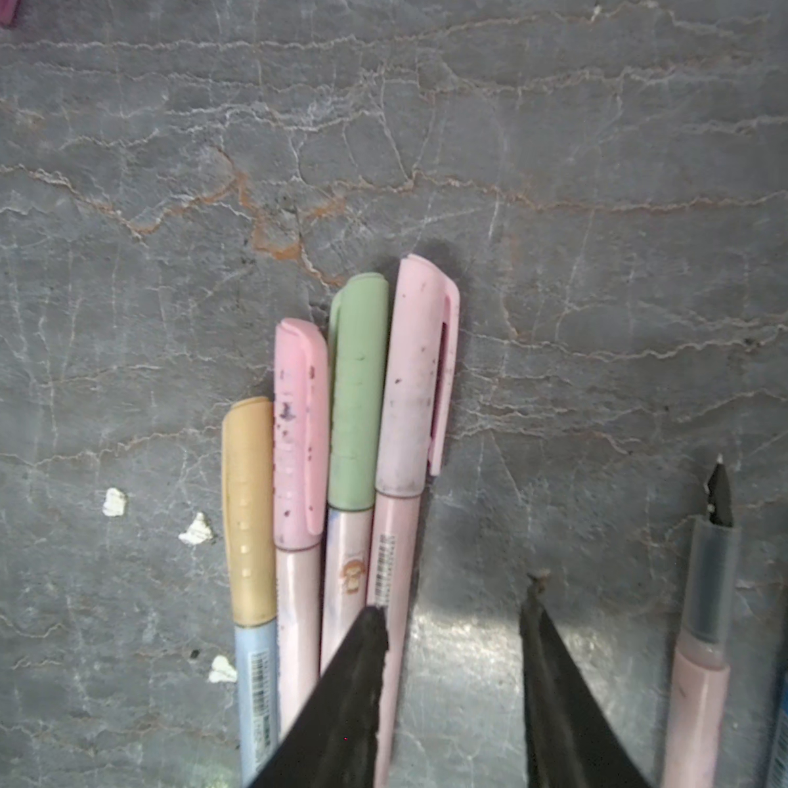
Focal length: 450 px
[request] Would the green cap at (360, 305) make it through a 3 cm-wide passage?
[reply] Yes
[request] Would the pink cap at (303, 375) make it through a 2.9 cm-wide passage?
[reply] Yes
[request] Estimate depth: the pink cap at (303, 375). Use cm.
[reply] 11.7
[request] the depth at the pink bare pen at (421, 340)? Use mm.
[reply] 113
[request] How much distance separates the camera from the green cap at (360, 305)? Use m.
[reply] 0.115
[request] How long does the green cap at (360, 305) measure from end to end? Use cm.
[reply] 5.8
